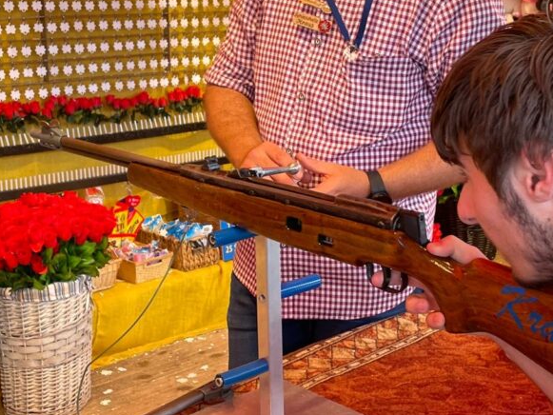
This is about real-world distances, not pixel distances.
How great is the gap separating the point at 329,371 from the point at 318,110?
49 centimetres

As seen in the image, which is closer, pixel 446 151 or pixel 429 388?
pixel 446 151

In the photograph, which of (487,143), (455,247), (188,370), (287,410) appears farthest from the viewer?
(188,370)

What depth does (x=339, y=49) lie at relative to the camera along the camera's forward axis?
1.81 m

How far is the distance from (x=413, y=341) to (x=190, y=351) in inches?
74.1

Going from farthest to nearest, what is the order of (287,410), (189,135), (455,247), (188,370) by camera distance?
(189,135) > (188,370) > (287,410) > (455,247)

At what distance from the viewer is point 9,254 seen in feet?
8.70

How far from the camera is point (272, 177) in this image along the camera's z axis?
5.71 ft

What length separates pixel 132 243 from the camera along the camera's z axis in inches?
142

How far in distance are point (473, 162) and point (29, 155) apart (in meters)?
2.77

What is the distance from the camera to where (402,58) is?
1.77m

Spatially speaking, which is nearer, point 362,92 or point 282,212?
point 282,212

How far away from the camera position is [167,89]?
395 cm

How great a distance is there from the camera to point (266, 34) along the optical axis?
195cm

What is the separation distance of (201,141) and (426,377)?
2.61 m

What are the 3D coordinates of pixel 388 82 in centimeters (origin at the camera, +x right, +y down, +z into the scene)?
(21, -23, 178)

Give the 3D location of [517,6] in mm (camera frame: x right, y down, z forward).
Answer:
(962, -804, 3833)

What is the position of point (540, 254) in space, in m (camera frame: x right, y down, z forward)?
(0.29, 0.05, 1.05)

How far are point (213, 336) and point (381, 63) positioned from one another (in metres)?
2.15

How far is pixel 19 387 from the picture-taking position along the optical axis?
2.87 m

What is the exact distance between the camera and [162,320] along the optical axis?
3.62 metres

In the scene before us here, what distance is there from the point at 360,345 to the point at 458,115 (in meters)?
0.83

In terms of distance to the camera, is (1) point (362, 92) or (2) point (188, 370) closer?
(1) point (362, 92)
